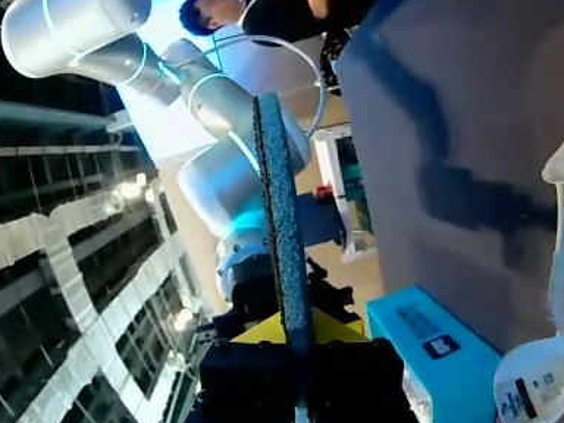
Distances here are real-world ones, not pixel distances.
The straight-line distance between point (505,367) and point (206,250) is 2.477m.
From the viewpoint of this photo, point (426,410) is 0.513m away.
The depth of point (225,332) is 0.239m.
Relative to the camera, point (505,367) sits at a depth of 0.157m.
